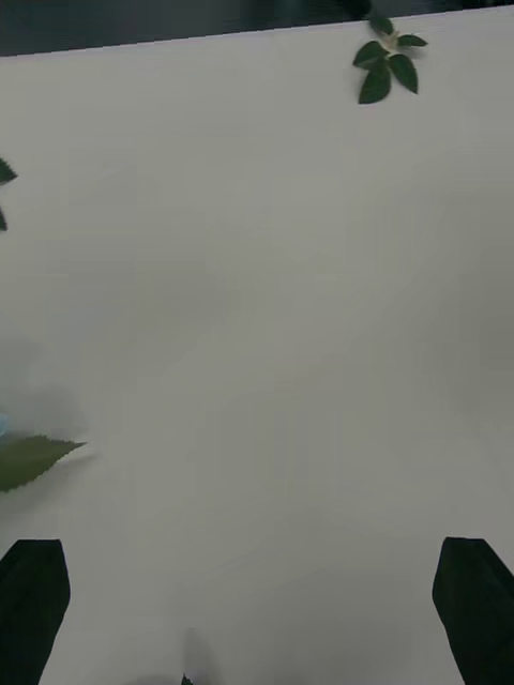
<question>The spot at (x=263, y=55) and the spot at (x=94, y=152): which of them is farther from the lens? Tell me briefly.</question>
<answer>The spot at (x=263, y=55) is the more distant one.</answer>
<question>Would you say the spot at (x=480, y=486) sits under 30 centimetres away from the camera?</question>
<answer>no</answer>
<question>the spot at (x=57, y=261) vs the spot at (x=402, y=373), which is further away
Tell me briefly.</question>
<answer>The spot at (x=402, y=373) is the farther one.</answer>
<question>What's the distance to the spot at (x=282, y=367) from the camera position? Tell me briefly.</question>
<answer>Close to 39.2 centimetres.</answer>
